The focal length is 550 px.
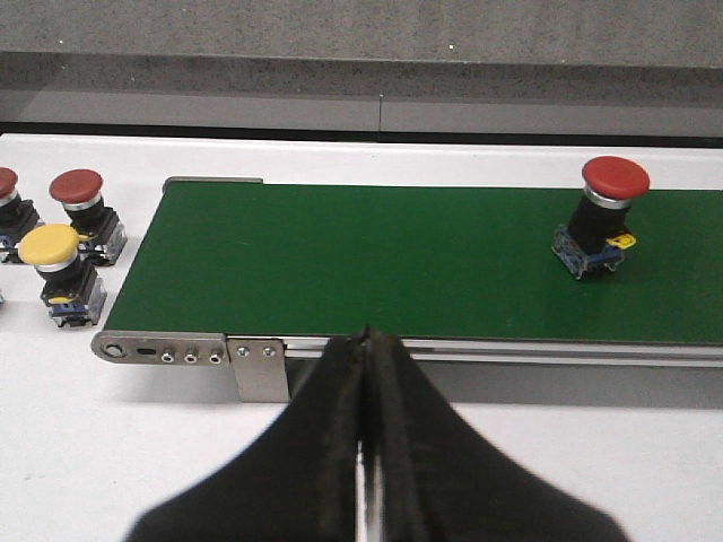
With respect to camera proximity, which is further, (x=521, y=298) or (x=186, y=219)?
(x=186, y=219)

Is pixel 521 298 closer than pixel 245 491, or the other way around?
pixel 245 491

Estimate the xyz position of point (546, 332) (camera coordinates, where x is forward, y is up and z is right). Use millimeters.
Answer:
(334, -52, 110)

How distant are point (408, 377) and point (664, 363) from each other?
30.5cm

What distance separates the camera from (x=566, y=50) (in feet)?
1.819

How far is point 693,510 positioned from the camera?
326 millimetres

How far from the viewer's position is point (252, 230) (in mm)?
399

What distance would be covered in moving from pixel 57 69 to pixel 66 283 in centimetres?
27.1

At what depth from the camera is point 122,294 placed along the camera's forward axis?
1.159 ft

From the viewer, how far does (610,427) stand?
0.365m

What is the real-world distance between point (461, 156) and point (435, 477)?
54.1 cm

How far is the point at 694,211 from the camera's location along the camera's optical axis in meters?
0.417

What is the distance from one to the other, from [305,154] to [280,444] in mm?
530

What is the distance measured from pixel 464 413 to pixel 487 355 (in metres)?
0.057

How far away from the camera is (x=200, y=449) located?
350 millimetres

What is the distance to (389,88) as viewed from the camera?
1.837ft

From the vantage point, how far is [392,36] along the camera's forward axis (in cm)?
57.2

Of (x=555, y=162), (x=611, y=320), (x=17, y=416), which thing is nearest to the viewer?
(x=611, y=320)

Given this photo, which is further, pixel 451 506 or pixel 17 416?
pixel 17 416

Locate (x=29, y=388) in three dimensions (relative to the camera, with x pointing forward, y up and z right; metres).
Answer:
(0.379, -0.097, -0.226)

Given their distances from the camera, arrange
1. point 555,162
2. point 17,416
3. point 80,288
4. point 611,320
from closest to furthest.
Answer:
1. point 611,320
2. point 17,416
3. point 80,288
4. point 555,162

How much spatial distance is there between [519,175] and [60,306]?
0.423 meters

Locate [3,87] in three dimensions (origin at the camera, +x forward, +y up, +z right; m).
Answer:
(0.572, 0.163, -0.367)
